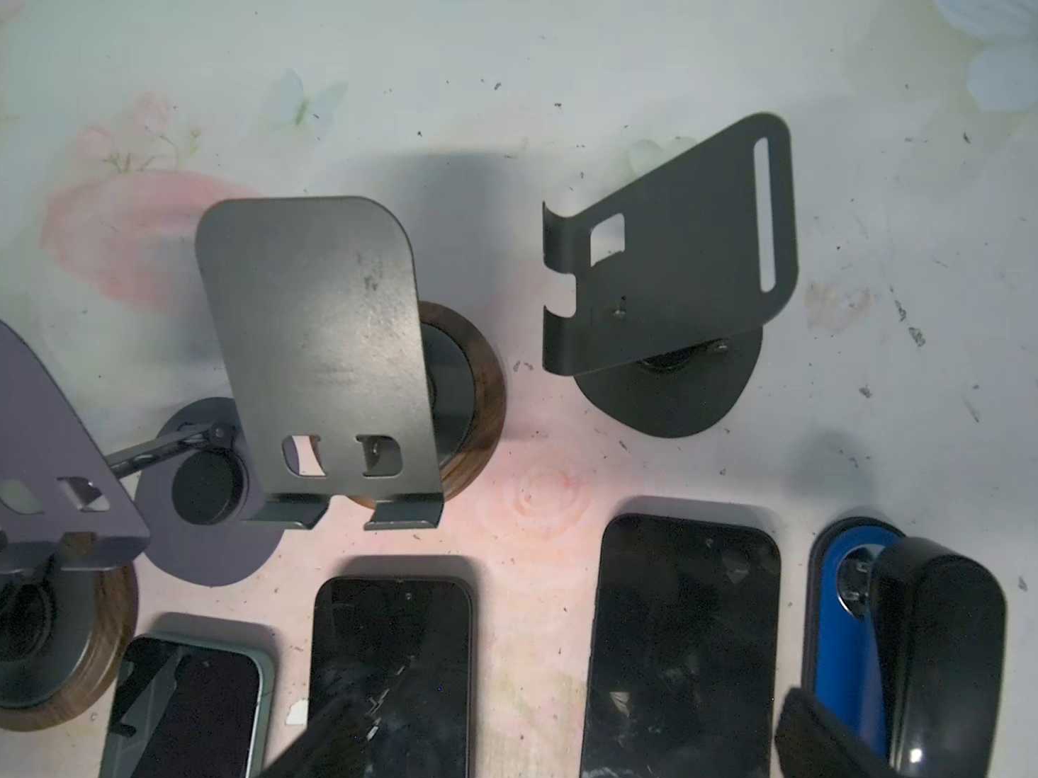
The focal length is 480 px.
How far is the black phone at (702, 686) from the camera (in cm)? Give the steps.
Actual size ≈ 7.2 cm
Opposite edges: (587, 679), (773, 691)
Size in pixels = √((773 − 587)² + (691 − 679)²) = 186 px
Distance = focal length × actual size ÷ size in pixels = 480 × 7.2 ÷ 186 = 18.6 cm
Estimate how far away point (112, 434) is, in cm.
24.5
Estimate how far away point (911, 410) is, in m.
0.204
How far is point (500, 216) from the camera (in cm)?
23.9
